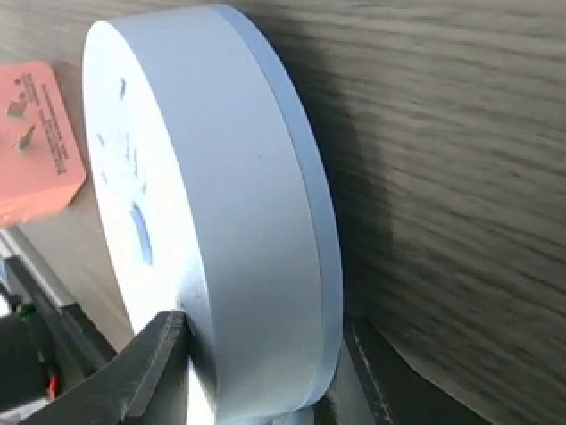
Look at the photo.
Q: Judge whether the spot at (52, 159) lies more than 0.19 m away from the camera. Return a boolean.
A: True
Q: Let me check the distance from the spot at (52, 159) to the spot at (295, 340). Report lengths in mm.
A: 211
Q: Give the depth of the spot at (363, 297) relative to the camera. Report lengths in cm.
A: 15.5
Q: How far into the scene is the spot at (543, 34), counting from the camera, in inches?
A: 4.0
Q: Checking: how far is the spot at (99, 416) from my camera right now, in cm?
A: 8.6
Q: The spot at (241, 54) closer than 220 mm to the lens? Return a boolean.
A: True
